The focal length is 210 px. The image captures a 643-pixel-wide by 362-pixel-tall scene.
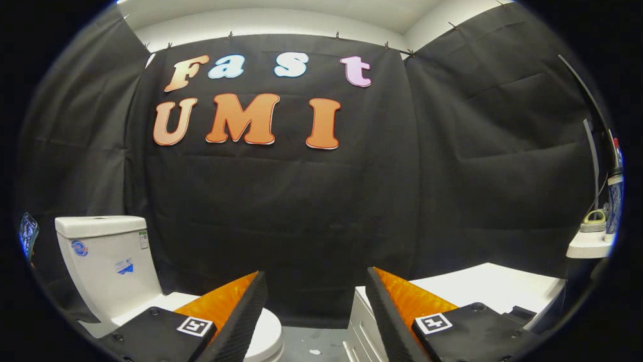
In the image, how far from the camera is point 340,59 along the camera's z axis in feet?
3.80

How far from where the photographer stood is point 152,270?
0.51 meters

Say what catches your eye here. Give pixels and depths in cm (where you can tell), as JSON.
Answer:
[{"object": "toilet lid", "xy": [267, 336], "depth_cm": 41.0}, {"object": "cistern", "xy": [106, 258]}]

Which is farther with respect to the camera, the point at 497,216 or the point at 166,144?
the point at 166,144

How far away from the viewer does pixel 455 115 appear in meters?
0.95

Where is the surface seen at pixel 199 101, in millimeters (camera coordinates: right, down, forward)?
(-737, -572, 1046)

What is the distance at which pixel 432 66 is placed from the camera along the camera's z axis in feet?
3.49

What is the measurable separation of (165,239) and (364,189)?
4.086 feet

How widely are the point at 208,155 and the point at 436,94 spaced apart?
1.40 metres

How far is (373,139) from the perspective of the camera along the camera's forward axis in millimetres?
1134

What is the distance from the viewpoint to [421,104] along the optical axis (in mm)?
1150

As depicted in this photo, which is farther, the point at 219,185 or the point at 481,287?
the point at 219,185

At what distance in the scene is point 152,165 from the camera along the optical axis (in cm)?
100.4

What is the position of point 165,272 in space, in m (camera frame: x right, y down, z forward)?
(-1.025, 0.672, 0.964)

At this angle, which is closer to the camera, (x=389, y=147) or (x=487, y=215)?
(x=487, y=215)

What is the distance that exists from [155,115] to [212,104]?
0.46m

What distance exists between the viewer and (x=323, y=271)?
3.412 feet

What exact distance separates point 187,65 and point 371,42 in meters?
1.37
